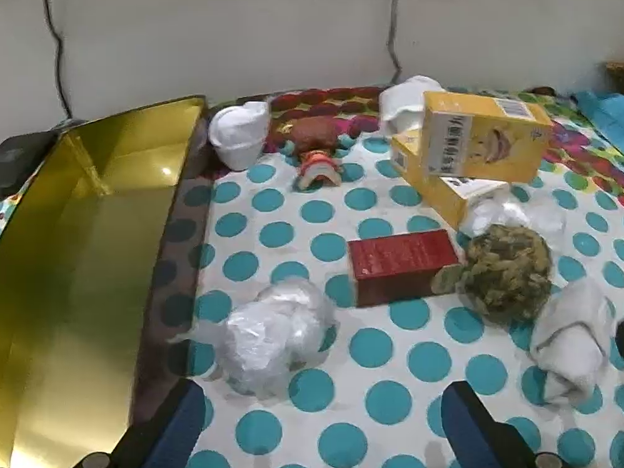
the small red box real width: 36 mm
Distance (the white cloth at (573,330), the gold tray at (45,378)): 316 mm
